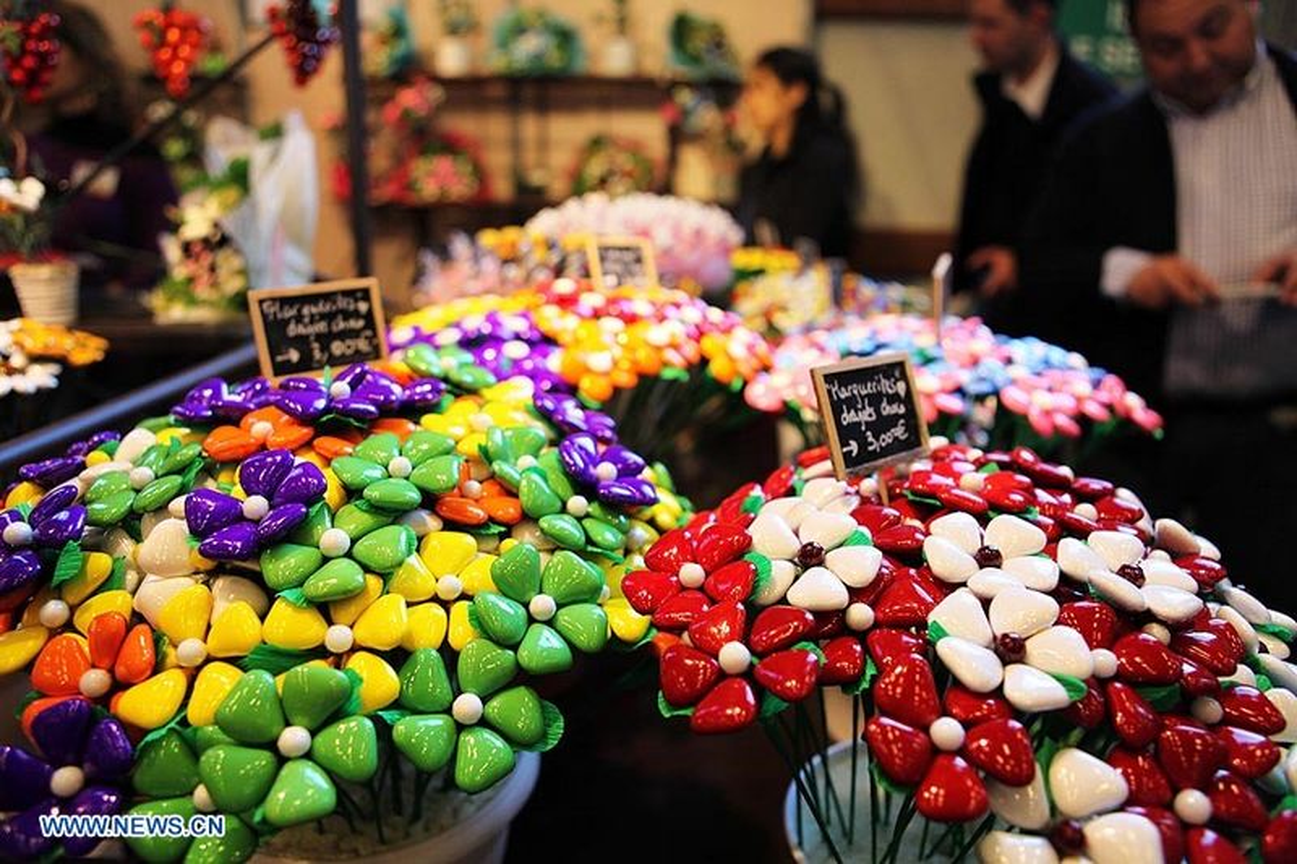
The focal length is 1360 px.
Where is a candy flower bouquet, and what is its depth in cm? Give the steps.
Position in the image: (965, 383)
Edges: (774, 354), (1160, 415)
Span in the image = √((1160 − 774)² + (415 − 354)²) = 391 px
True span ≈ 41.9 cm
Depth = focal length × true span / span in the image = 1360 × 41.9 / 391 = 145.7 cm
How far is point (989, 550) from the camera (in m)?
1.033
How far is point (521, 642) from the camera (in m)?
1.009
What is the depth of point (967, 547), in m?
1.039
